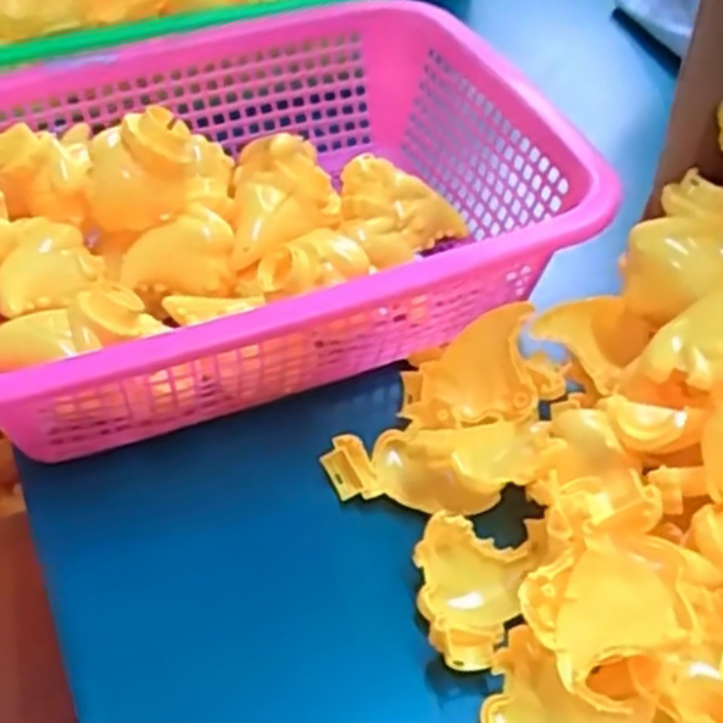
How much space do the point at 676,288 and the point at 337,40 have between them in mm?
289

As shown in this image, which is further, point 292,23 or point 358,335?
point 292,23

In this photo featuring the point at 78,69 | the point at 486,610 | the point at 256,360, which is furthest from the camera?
the point at 78,69

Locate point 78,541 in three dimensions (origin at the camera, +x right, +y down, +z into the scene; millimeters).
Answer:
(-136, 86, 433)

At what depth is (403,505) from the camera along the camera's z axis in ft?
1.388

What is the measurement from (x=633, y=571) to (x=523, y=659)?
0.056 m

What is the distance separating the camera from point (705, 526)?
356mm

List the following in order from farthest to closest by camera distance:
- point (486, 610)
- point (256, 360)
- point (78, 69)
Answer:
1. point (78, 69)
2. point (256, 360)
3. point (486, 610)

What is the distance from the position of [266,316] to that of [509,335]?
0.128 metres

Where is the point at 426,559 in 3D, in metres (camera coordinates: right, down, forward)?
(0.028, 0.085, 0.391)

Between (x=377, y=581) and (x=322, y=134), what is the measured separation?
330mm

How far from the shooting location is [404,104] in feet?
2.020

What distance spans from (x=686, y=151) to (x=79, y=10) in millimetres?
404

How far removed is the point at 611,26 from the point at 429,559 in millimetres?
595

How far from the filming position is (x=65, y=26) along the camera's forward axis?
600mm

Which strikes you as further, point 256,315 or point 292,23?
point 292,23

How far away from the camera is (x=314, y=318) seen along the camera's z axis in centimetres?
40.3

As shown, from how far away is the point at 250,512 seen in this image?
439 mm

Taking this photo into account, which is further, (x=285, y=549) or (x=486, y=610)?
(x=285, y=549)

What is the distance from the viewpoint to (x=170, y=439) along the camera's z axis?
457 mm

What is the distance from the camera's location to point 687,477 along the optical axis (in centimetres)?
37.0

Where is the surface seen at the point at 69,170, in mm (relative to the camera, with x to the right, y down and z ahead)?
(-148, -96, 473)

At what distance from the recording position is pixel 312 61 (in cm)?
60.0
